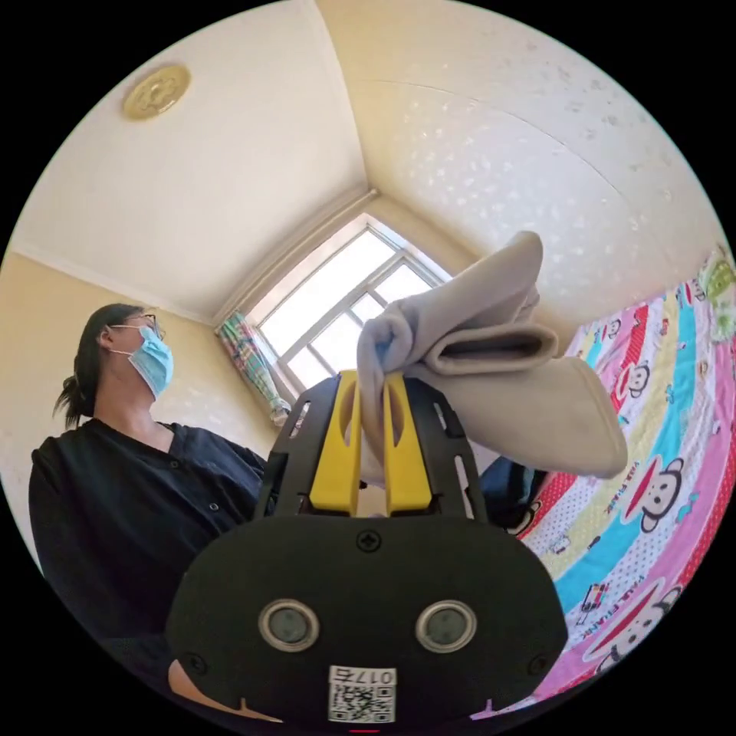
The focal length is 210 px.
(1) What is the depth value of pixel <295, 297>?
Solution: 87.8 in
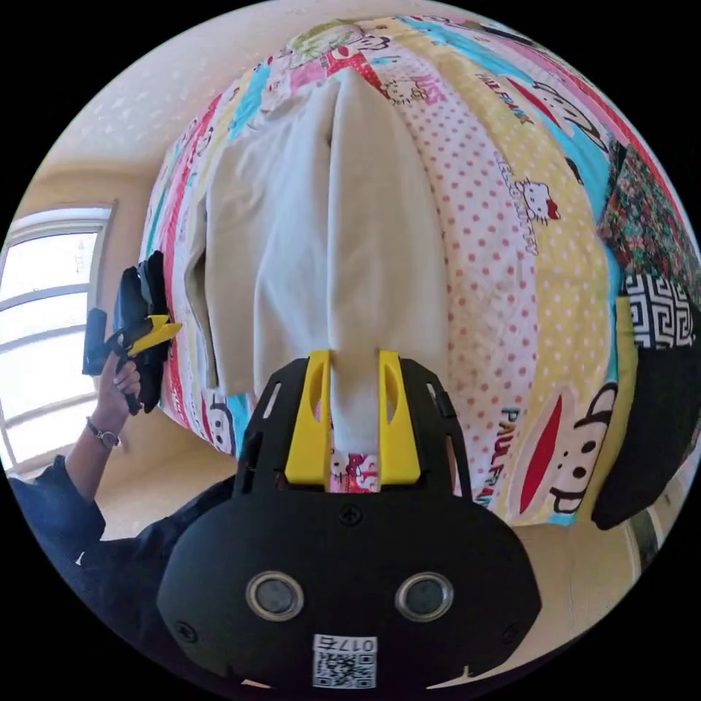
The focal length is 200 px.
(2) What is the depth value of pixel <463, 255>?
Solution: 6.4 in
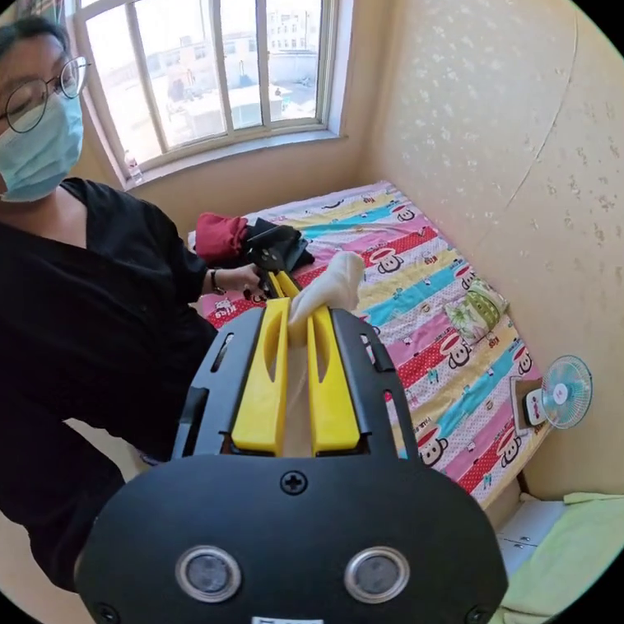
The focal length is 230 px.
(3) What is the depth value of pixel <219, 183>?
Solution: 56.0 in
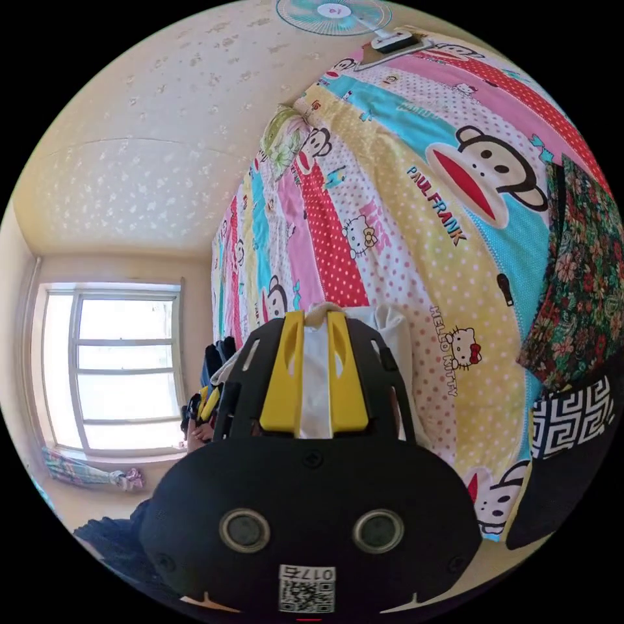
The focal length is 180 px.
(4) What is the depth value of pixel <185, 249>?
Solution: 56.1 in
